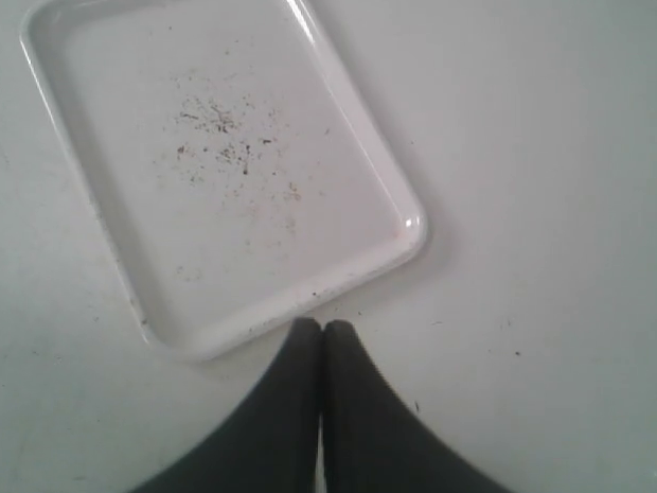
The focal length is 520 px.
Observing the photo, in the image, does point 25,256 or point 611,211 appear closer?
point 25,256

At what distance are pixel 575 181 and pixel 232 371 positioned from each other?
28.5cm

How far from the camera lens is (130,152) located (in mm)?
332

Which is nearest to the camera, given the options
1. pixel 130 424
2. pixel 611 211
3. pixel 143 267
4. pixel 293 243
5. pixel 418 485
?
pixel 418 485

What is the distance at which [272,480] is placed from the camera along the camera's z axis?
2.44 inches

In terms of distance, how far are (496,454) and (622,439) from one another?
0.089m

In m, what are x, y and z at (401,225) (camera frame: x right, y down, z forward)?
(0.049, -0.014, 0.355)

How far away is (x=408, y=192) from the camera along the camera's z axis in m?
0.358

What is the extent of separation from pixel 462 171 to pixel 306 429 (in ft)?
1.077

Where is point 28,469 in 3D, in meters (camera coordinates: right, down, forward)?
(-0.156, 0.115, 0.277)

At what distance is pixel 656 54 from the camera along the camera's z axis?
449mm

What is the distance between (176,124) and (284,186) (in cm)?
8.2

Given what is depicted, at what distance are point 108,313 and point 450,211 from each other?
0.232m

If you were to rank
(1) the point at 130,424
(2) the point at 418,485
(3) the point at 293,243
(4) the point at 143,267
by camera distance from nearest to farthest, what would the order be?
(2) the point at 418,485
(1) the point at 130,424
(4) the point at 143,267
(3) the point at 293,243

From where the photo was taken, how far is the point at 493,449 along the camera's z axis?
329mm

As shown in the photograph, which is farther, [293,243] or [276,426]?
[293,243]

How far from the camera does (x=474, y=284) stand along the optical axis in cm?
35.6

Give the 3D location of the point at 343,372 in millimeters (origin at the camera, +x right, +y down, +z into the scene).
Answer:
(3, 22, 94)

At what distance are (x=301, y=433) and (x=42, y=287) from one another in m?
0.277

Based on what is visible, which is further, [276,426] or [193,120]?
[193,120]

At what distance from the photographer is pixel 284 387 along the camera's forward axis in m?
0.088

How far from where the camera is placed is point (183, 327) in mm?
310

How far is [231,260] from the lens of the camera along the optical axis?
32.6cm
